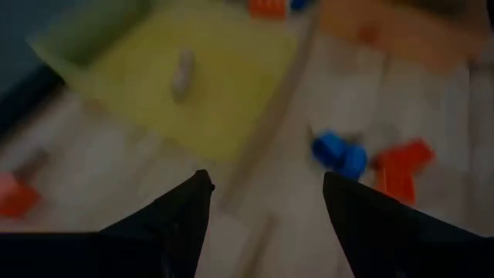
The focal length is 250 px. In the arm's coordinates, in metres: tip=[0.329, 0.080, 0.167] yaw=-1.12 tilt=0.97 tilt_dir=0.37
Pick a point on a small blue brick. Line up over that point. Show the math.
Small blue brick: at (328, 147)
Spot straight below the gripper: (241, 257)
Error right in the picture ≈ 0.093 m
Error up in the picture ≈ 0.109 m
Picture right, in the arm's axes = (cos(yaw), sin(yaw)) = (cos(-1.12), sin(-1.12)) = (0.436, -0.900)
Picture up, in the arm's axes = (-sin(yaw), cos(yaw)) = (0.900, 0.436)
Move = error right * picture right + error up * picture up = 0.093 * (0.436, -0.900) + 0.109 * (0.900, 0.436) = (0.139, -0.036) m
Goal = tip + move = (0.329, 0.080) + (0.139, -0.036) = (0.468, 0.044) m
Distance to move = sqrt(0.139^2 + (-0.036)^2) = 0.144 m
Lined up already (within 0.02 m)? 0.144 >= 0.02, so no
